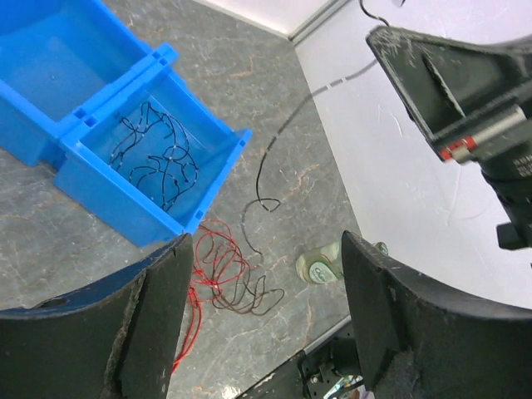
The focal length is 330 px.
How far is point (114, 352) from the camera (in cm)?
7.3
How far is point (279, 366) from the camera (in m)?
0.512
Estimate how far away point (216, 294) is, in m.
0.474
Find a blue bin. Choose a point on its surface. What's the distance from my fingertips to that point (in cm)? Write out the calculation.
Where the fingertips would meet: at (265, 243), depth ≈ 14.9 cm
Blue bin: at (150, 162), depth ≈ 46.1 cm
Ahead = object depth − fingertip depth = 46.1 − 14.9 = 31.2 cm
Right of the fingertips ≈ -16.8 cm
Down from the fingertips ≈ -7.3 cm
Straight-line distance = √(ahead² + right² + down²) = √(31.2² + (-16.8)² + (-7.3)²) = 36.2 cm
